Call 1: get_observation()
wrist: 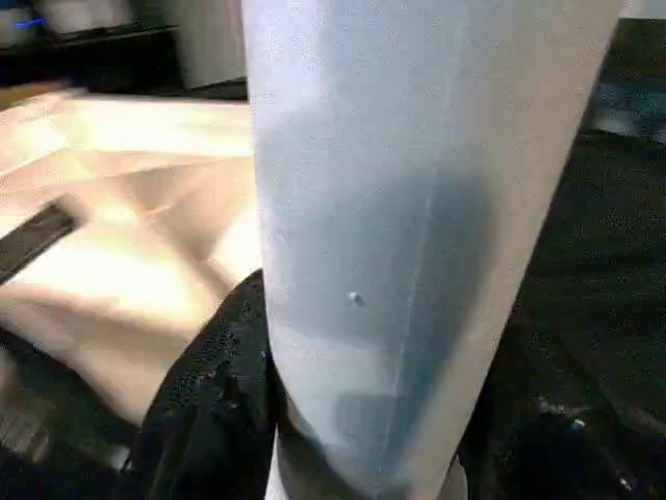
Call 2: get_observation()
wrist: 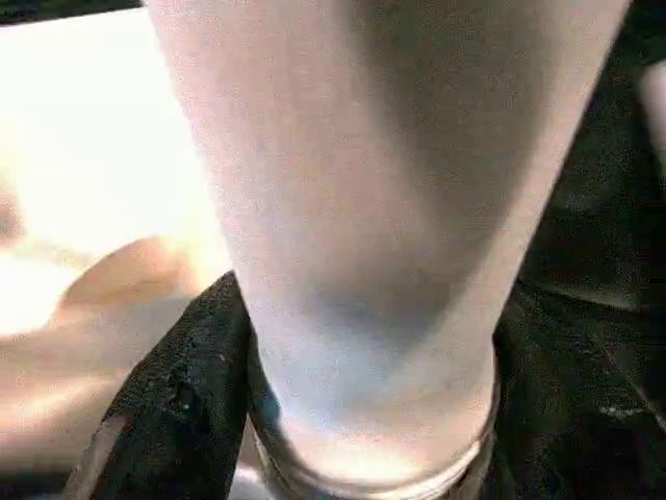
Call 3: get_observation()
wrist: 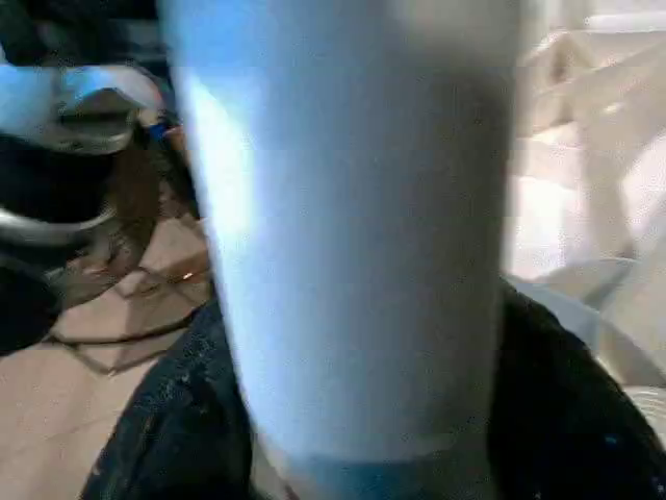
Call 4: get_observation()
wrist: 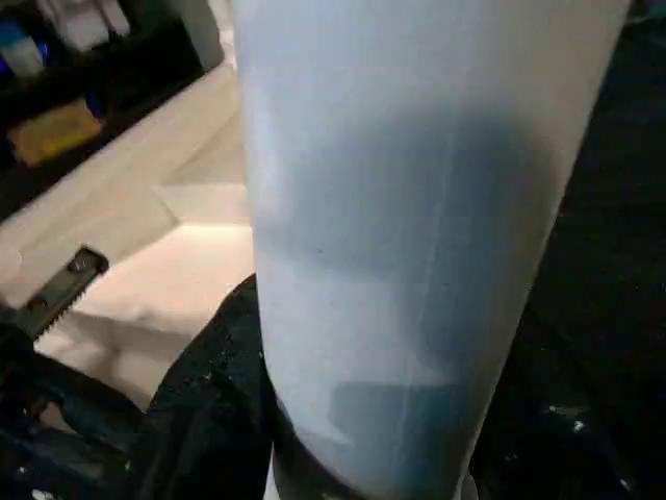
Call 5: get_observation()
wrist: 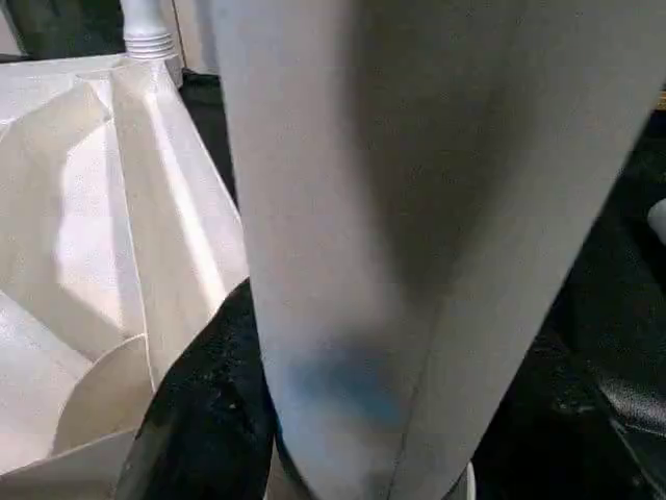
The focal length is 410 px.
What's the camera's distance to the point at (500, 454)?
7.2 centimetres.
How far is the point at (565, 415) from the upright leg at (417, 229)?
4.3 centimetres.
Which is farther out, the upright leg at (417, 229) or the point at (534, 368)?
The point at (534, 368).
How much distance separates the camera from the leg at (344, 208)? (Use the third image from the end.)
5.0 centimetres.
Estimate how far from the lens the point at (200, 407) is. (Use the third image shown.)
6.4 centimetres.
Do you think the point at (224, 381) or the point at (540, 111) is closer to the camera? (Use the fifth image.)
The point at (540, 111).
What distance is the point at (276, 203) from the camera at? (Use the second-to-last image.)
5.4 centimetres.
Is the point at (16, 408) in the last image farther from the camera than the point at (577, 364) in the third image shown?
Yes.
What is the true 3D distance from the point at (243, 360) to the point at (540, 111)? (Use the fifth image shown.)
5.7 centimetres.
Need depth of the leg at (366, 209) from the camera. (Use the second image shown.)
4.4 centimetres.
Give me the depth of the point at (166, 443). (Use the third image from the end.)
6.0 centimetres.
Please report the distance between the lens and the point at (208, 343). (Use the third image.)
7.2 centimetres.
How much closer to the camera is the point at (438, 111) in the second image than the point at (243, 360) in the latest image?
3.3 centimetres.
